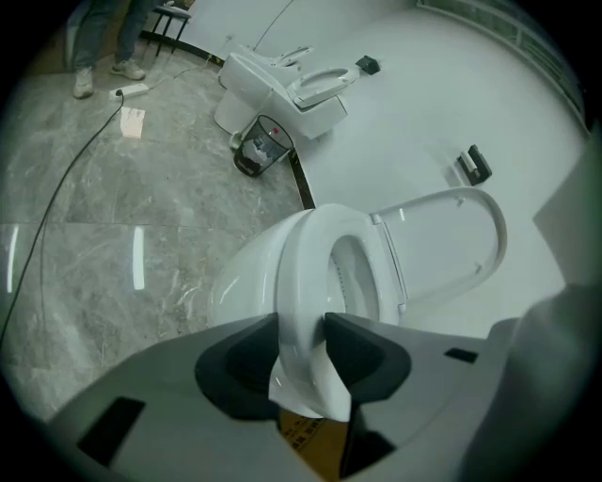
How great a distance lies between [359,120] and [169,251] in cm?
132.5

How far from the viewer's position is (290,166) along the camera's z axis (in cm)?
117.2

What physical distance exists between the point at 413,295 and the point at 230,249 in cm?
73.7

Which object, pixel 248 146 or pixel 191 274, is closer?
pixel 191 274

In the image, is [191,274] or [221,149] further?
[221,149]

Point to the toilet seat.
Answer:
(306, 249)

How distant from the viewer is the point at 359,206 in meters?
0.832

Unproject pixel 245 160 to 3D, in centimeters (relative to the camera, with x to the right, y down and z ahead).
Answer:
(-29.4, -44.0, 66.3)

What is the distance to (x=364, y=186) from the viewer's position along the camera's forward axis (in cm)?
81.0

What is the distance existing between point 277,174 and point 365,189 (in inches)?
24.34

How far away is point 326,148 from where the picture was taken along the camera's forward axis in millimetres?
966

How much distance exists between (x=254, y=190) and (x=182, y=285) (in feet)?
1.921

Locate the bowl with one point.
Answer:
(243, 279)

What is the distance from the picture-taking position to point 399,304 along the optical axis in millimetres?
436

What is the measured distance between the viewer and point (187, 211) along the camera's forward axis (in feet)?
1.460

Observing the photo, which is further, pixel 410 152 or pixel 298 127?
pixel 298 127

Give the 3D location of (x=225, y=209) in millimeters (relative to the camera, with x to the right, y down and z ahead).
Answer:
(-334, -150, 572)

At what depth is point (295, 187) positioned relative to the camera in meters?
1.115

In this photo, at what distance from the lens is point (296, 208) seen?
3.323ft
